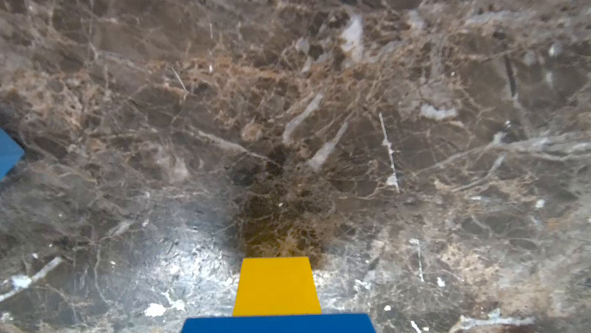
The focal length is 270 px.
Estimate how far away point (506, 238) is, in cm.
13.4
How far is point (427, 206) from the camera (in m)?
0.128
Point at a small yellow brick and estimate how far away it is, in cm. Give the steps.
Pixel: (276, 287)
Endpoints: (238, 287), (315, 285)
Size in pixels = sqrt((315 - 238)^2 + (287 - 285)^2) = 77 px
Actual size ≈ 3.2 cm
Depth = focal length * actual size / size in pixels = 270 * 3.2 / 77 = 11.2 cm
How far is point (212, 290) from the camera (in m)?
0.136
